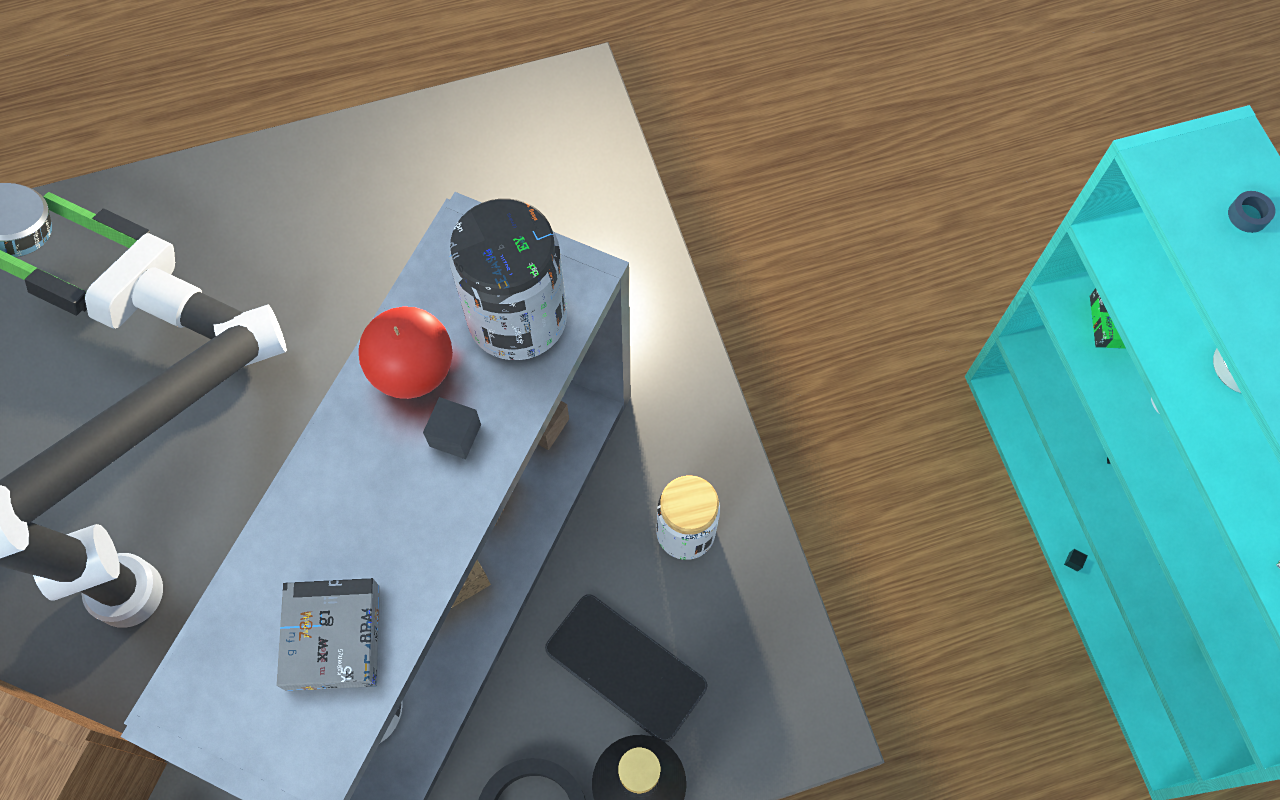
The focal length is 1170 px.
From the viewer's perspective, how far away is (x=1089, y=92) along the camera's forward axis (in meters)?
2.437

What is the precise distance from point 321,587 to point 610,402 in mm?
457

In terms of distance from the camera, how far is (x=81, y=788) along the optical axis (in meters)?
0.979

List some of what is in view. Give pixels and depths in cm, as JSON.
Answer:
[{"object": "phone", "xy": [626, 667], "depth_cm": 115.3}]

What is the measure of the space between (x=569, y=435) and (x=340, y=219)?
0.388 m

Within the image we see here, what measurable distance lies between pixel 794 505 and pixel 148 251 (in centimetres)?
121.2

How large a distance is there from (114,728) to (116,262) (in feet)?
1.544

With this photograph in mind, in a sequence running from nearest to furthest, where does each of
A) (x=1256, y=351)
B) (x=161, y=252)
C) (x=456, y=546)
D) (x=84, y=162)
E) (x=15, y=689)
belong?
(x=456, y=546) → (x=15, y=689) → (x=161, y=252) → (x=1256, y=351) → (x=84, y=162)

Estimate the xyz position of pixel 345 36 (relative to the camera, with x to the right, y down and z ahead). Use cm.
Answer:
(-62.5, -77.2, 249.0)

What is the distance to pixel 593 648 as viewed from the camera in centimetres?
116.0

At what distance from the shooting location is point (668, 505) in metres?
1.121

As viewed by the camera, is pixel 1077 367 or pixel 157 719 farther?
pixel 1077 367

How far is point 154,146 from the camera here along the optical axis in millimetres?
2380

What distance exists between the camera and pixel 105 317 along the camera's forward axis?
1.208 meters

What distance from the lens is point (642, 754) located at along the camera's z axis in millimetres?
839

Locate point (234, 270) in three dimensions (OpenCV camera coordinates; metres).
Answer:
(-0.461, -0.147, 1.334)

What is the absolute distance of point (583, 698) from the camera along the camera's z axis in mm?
1149
